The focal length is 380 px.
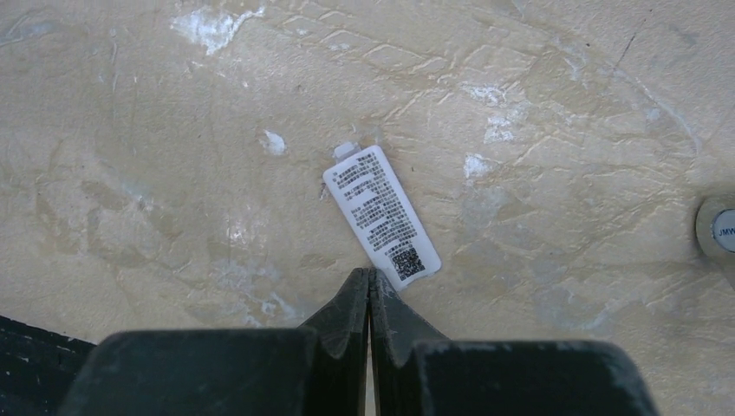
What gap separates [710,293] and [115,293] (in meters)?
0.245

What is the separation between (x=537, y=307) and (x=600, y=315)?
2.6cm

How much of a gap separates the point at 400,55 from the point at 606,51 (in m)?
0.074

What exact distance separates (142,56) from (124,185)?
0.050m

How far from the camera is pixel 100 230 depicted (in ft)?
0.501

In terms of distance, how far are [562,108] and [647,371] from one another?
11.6 cm

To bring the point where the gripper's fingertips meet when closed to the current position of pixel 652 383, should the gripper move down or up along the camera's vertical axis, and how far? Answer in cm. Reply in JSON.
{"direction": "down", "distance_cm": 4.6}

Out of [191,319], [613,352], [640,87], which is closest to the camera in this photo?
[613,352]

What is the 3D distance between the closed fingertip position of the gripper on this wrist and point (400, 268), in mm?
13

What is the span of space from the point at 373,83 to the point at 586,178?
0.088 metres

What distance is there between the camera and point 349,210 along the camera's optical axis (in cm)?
14.4

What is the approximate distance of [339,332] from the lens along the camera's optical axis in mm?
82

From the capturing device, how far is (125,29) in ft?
0.452

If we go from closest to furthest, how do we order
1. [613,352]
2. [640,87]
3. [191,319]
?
[613,352] → [640,87] → [191,319]

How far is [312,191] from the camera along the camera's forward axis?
14.7 centimetres

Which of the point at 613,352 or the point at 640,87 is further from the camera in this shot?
the point at 640,87

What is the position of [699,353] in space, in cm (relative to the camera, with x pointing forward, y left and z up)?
(15.5, -13.5, -5.8)

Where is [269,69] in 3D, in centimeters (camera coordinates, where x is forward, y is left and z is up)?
(13.9, 3.9, 5.3)

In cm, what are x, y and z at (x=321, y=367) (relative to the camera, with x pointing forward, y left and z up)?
(3.9, 0.5, -1.6)

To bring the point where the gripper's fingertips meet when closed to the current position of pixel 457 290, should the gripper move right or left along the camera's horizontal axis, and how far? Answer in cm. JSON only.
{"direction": "right", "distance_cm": 3.5}

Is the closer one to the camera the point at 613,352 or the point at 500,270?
the point at 613,352

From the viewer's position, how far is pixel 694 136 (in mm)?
138

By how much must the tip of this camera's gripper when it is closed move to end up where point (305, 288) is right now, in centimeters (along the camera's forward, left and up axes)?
(0.6, 2.6, -0.5)

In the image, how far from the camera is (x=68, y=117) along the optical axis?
0.474ft

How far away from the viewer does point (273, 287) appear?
0.508 feet

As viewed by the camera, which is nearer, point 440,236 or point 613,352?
point 613,352

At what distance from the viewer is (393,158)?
0.144 meters
